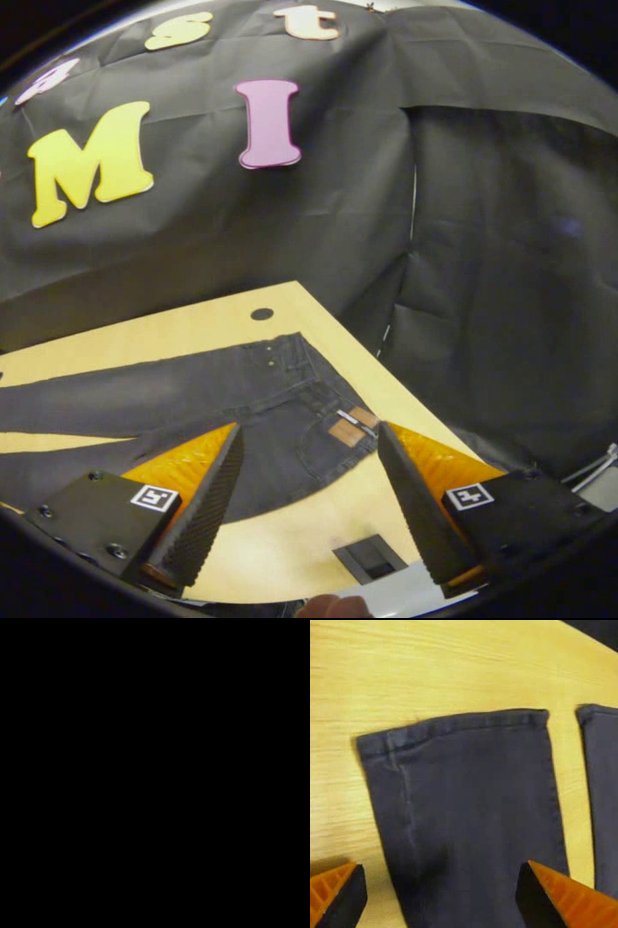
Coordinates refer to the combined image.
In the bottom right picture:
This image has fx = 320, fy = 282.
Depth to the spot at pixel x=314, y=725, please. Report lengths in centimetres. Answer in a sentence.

Measured from the camera, the spot at pixel x=314, y=725 is 13.7 cm away.

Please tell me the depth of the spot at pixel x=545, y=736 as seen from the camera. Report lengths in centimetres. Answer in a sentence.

The camera is separated from the spot at pixel x=545, y=736 by 27.9 cm.

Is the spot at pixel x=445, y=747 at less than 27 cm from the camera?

yes

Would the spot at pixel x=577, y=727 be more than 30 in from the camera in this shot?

no

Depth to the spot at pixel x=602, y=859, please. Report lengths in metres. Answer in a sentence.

From the lens, the spot at pixel x=602, y=859 is about 0.350 m away.

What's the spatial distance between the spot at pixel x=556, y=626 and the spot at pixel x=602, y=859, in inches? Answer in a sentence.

Measured point to point, the spot at pixel x=556, y=626 and the spot at pixel x=602, y=859 are 13.2 in apart.

